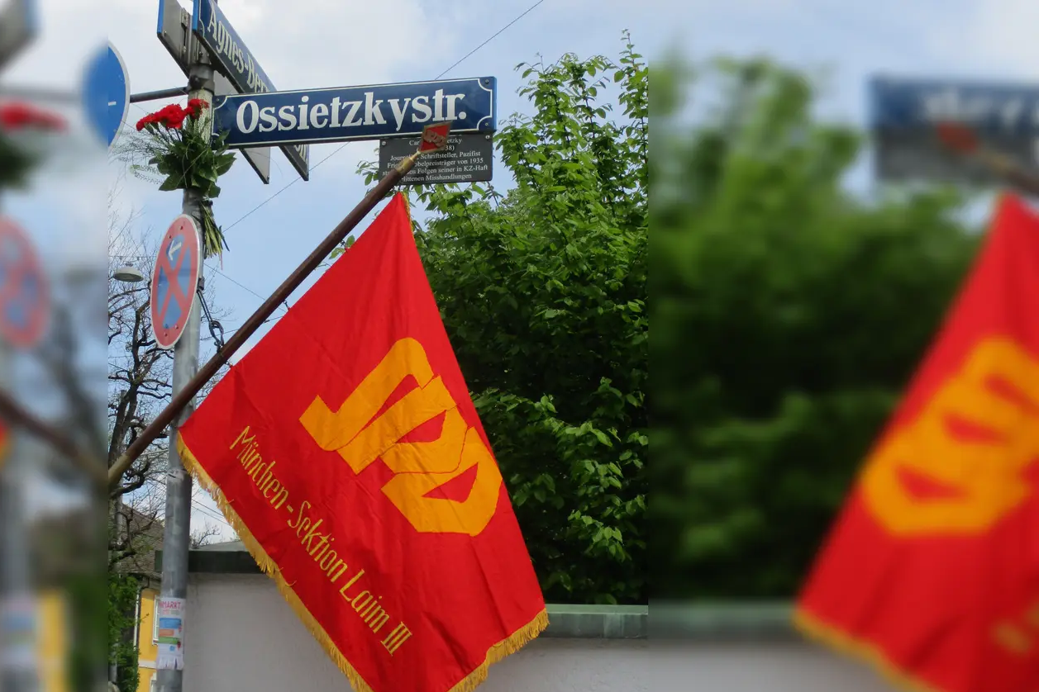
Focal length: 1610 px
larger_object the blue street sign @ [355, 112] or the bouquet of flowers @ [189, 158] = blue street sign
closest to lens, the spd flag @ [373, 484] or the blue street sign @ [355, 112] = spd flag
width of the bouquet of flowers @ [189, 158] in scene (m) = 0.22
